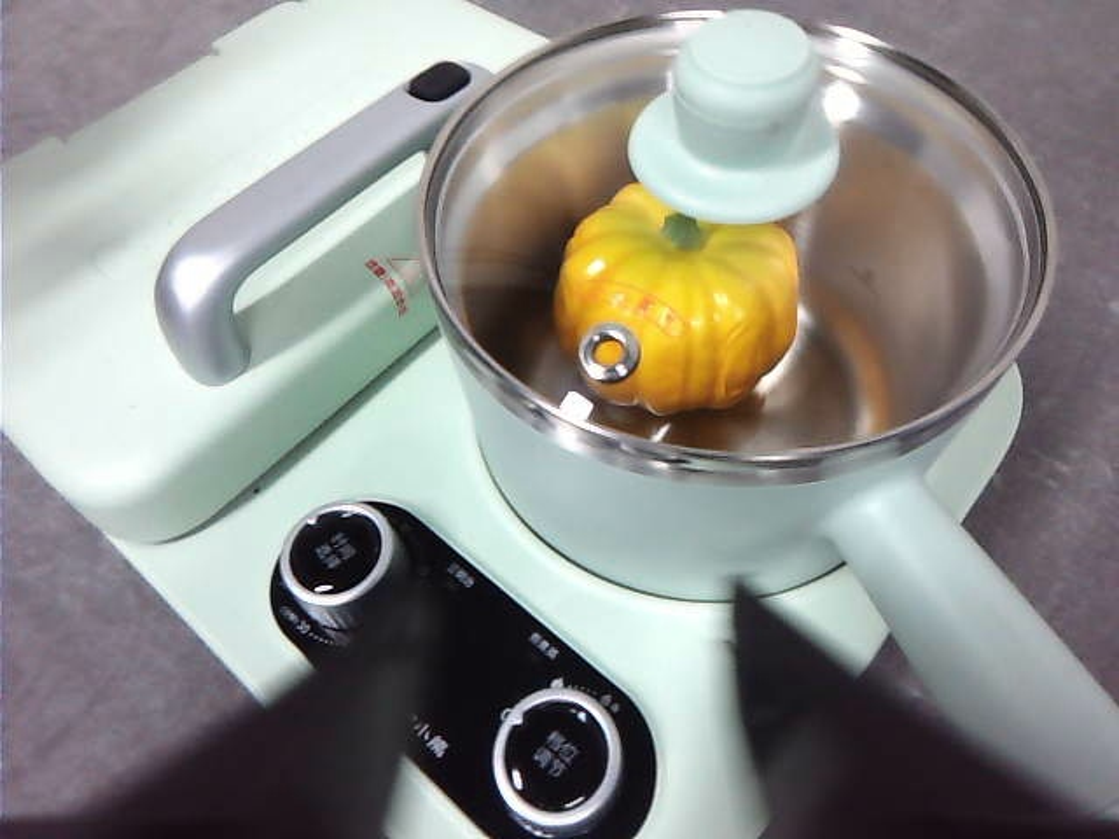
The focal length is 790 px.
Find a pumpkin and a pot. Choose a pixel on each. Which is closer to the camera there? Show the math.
Pumpkin: at (700, 334), depth ≈ 23.8 cm
Pot: at (612, 507), depth ≈ 19.4 cm
Comparison: 19.4 < 23.8
Answer: pot
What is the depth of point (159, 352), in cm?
25.3
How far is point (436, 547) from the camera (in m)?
0.250
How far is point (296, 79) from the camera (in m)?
0.329
